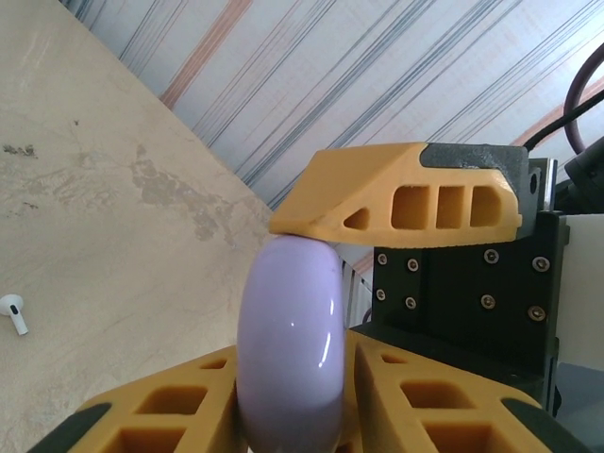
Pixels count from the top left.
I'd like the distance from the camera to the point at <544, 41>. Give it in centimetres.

58.9 cm, roughly.

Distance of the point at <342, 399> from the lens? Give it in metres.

I'd say 0.066 m.

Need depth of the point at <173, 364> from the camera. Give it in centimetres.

About 35.6 cm.

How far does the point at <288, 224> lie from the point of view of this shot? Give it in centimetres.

About 8.2 cm.

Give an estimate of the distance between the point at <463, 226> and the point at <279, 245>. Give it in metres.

The distance is about 0.048 m.

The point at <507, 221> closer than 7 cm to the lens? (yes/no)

No.

